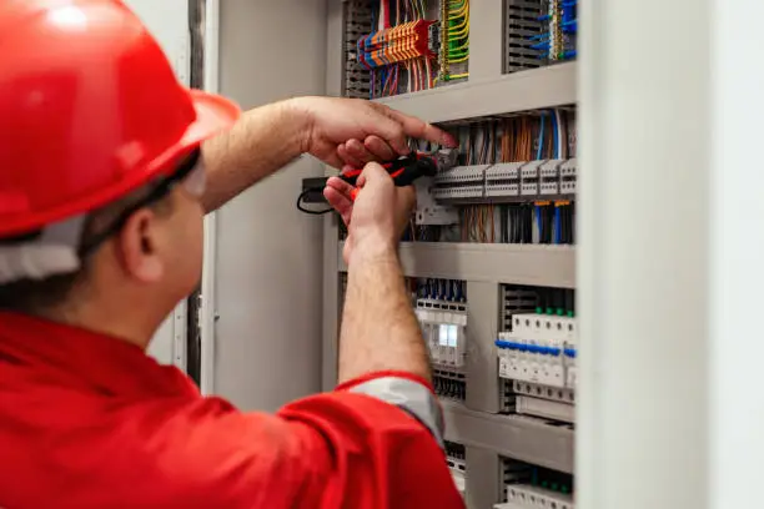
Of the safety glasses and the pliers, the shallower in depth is the safety glasses.
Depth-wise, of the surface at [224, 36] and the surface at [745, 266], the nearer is the surface at [745, 266].
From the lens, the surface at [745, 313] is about 1.05 meters away.
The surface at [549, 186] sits 1.39 meters from the camera.
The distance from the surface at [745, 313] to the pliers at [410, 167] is 0.51 meters.
